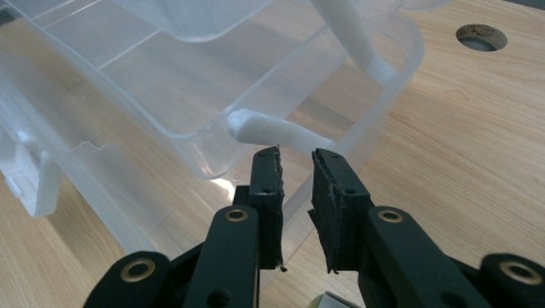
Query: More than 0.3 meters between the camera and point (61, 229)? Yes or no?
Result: No
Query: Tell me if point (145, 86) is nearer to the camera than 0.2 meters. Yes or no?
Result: No
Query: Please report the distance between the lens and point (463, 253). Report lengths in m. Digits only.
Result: 0.186
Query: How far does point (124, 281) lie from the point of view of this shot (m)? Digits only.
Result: 0.054
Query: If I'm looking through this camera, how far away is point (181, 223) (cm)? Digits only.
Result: 21.3
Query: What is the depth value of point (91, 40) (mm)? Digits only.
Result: 361
